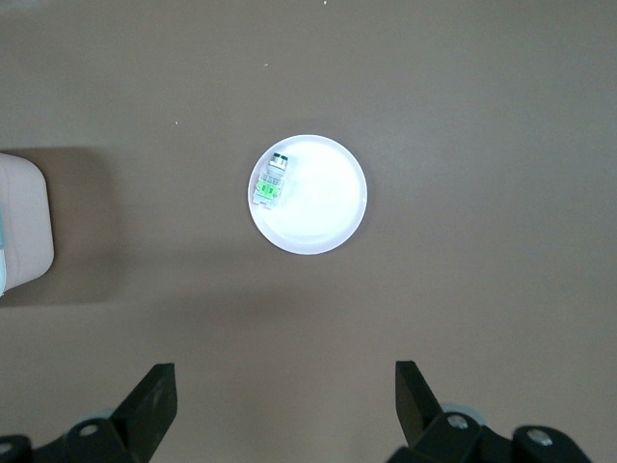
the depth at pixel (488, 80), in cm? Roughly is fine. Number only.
57
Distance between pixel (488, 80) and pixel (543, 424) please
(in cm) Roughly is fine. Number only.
57
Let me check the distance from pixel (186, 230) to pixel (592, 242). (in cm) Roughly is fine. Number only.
65
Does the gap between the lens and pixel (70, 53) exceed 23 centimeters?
yes
